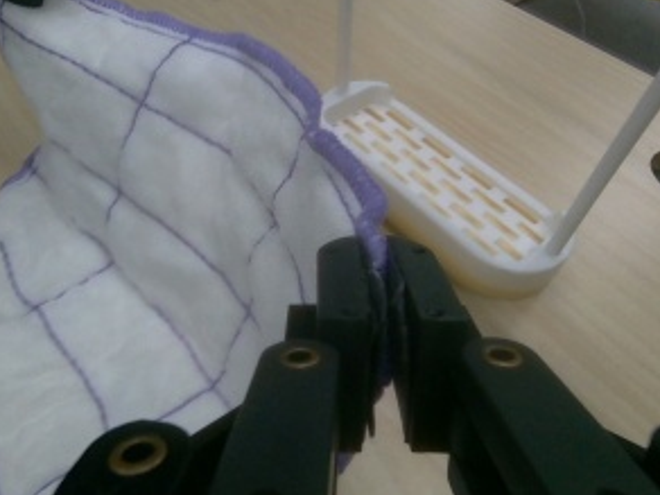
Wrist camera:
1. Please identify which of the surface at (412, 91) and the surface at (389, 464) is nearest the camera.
The surface at (389, 464)
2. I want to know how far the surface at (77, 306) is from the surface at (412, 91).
25.4 cm
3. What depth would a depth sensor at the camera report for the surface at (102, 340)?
22.3 cm
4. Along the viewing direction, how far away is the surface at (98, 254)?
24.6 cm
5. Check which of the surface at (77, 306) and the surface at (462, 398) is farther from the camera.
The surface at (77, 306)
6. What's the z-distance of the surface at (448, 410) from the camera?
7.6 cm
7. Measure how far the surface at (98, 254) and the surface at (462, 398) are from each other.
22.4 cm
